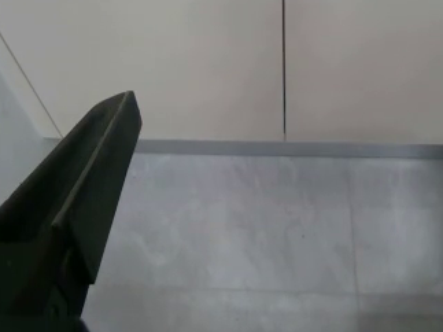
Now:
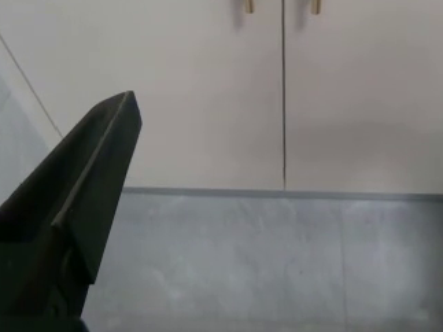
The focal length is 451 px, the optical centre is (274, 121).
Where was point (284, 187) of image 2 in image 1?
[285, 139]
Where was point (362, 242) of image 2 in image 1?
[374, 203]
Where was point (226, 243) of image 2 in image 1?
[218, 205]
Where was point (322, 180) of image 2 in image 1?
[328, 127]
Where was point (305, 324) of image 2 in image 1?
[308, 293]
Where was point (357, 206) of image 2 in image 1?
[366, 165]
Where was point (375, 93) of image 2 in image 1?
[391, 6]
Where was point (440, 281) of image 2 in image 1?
out of view
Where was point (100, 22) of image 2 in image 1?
out of view
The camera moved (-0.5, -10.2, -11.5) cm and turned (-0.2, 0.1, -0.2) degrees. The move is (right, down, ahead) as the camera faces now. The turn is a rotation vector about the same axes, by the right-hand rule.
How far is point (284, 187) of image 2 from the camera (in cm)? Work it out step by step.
In image 1: (285, 139)
Lens distortion: small
With the camera's turn undone = (285, 139) rotated by (0.2, -0.1, 0.2) degrees = (284, 137)
Parallax in y = 137 − 187 = -50 px
Pixels from centre = 137 − 121 = 16 px
Depth = (focal length × move down − pixels from centre × move ahead) / parallax = (451 × (-10.2) − 16 × (-11.5)) / (-50) = (-4600.2 − (-184)) / (-50) = -4416.2 / (-50) = 88.3 cm
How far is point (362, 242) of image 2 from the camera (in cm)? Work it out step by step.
In image 1: (374, 203)
Lens distortion: small
With the camera's turn undone = (374, 203) rotated by (0.2, -0.1, 0.2) degrees = (373, 202)
Parallax in y = 202 − 242 = -40 px
Pixels from centre = 202 − 121 = 81 px
Depth = (focal length × move down − pixels from centre × move ahead) / parallax = (451 × (-10.2) − 81 × (-11.5)) / (-40) = (-4600.2 − (-931.5)) / (-40) = -3668.7 / (-40) = 91.7 cm
